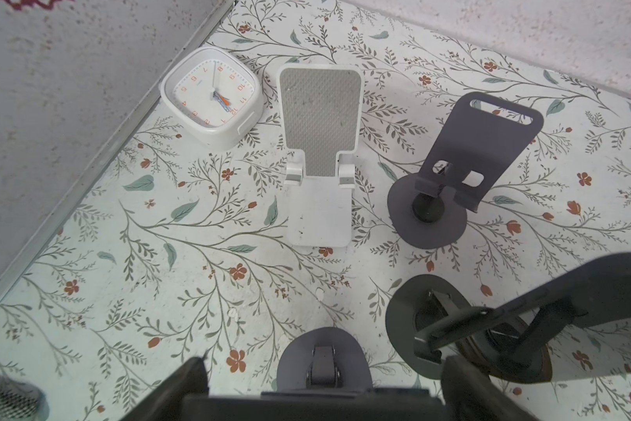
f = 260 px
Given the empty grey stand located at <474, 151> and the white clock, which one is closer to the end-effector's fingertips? the empty grey stand
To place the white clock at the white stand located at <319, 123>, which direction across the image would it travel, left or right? right
